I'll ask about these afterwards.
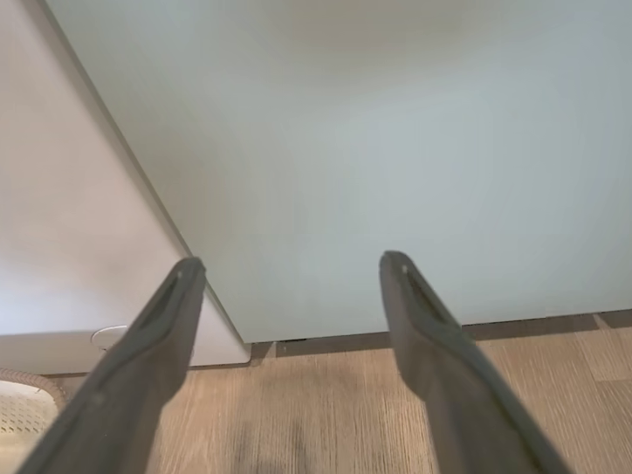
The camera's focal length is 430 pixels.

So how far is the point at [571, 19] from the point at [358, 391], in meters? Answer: 0.420 meters.
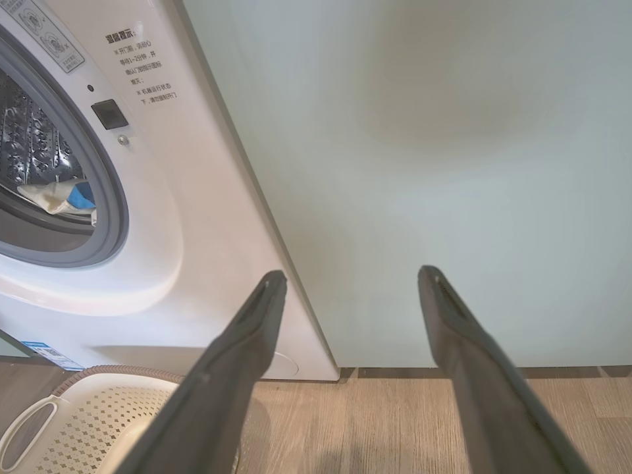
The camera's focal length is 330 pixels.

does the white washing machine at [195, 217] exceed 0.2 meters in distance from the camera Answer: Yes.
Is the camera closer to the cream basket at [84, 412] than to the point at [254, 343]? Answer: No.
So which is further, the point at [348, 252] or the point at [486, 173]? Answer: The point at [348, 252].
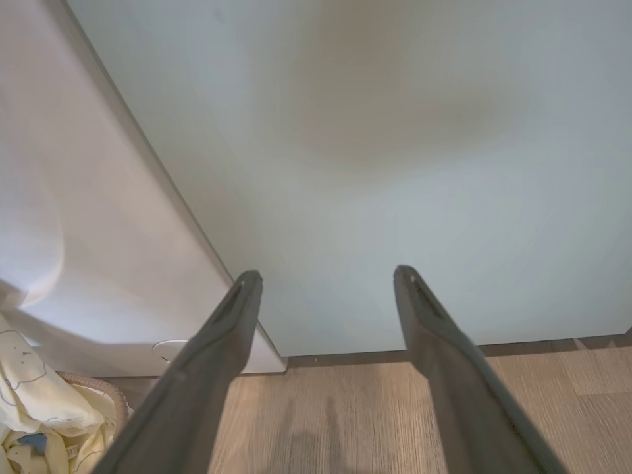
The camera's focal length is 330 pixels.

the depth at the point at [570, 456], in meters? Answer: 0.349 meters.
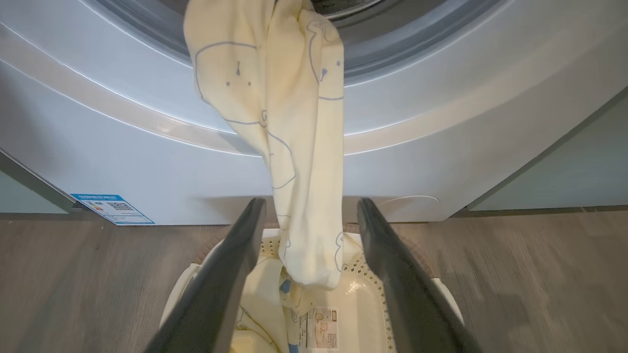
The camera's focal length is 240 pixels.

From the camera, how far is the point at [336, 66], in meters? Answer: 0.182 meters.
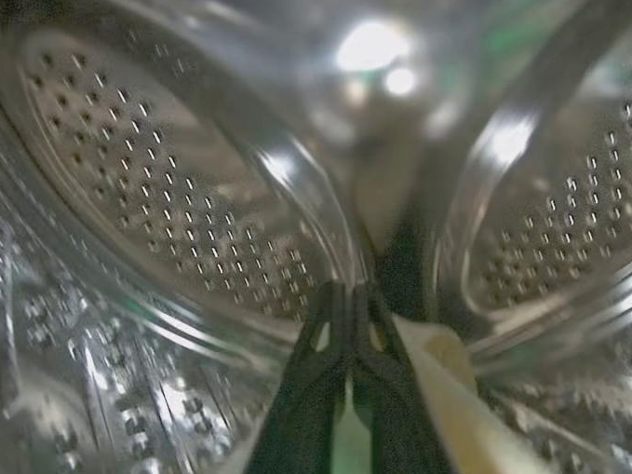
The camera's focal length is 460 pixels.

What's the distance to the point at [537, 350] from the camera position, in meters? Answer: 0.290 meters.
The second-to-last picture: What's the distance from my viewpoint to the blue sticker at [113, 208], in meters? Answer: 0.351 meters.
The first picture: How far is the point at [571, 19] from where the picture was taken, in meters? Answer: 0.214 meters.
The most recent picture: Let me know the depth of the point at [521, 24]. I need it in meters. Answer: 0.224 meters.
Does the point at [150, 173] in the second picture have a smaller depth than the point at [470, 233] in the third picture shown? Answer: No.
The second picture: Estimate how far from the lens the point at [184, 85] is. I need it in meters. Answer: 0.229 meters.
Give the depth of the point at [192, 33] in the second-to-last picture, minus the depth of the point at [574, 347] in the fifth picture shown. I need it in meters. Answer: -0.124 meters.
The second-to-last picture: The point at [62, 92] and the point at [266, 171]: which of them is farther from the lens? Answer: The point at [266, 171].
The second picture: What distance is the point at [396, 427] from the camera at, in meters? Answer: 0.476 meters.
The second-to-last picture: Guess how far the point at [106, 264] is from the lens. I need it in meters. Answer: 0.408 meters.
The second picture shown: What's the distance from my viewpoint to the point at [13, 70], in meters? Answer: 0.261 meters.
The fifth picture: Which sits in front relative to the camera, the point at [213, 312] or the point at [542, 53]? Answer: The point at [542, 53].
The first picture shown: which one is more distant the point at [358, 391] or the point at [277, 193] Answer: The point at [358, 391].
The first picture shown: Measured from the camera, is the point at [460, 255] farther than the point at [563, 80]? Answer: Yes.
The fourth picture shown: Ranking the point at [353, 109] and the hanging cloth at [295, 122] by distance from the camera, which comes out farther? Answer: The point at [353, 109].
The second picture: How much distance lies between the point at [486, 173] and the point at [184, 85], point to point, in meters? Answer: 0.225 meters.
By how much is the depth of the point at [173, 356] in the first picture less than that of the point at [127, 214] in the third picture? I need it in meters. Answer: 0.170 meters.
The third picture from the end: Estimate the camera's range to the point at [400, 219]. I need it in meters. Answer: 0.243 meters.
